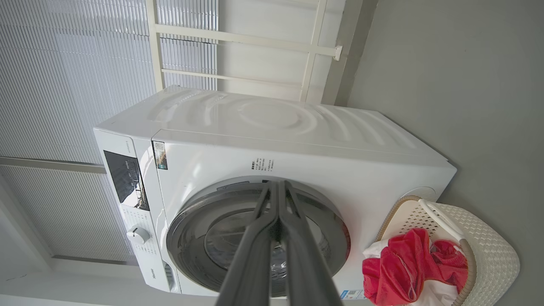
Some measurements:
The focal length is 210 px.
1. Where along the depth axis is the spot at pixel (81, 132), counting from the camera in meters?
That's 1.42 meters.
2. Where along the depth axis is the spot at pixel (126, 22), counting from the camera in meters?
That's 1.12 meters.
3. Where along the depth axis is the spot at pixel (168, 15), counting from the camera in meters?
That's 1.09 meters.
4. Where along the depth axis is the spot at pixel (135, 215), counting from the camera in meters?
That's 0.53 meters.
5. Where along the depth axis is the spot at pixel (331, 82), counting from the camera in meters?
That's 1.17 meters.
